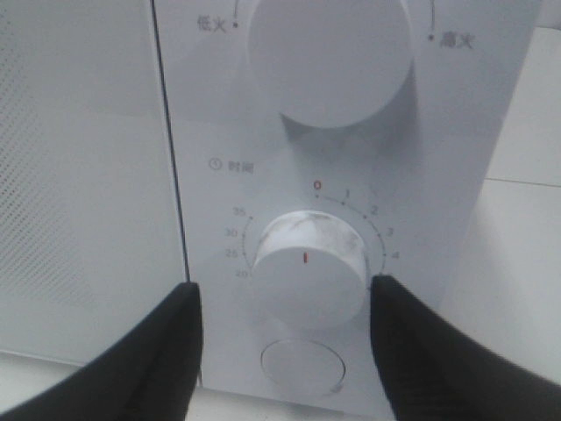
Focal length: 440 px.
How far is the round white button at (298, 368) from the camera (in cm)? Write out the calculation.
True size ≈ 3.5 cm
Endpoints: (262, 368), (344, 368)
Apparent size = 344 - 262 = 82 px
Distance from the camera = focal length * true size / apparent size = 440 * 3.5 / 82 = 18.8 cm
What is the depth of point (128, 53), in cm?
11.9
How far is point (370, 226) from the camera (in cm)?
13.8
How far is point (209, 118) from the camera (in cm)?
12.6
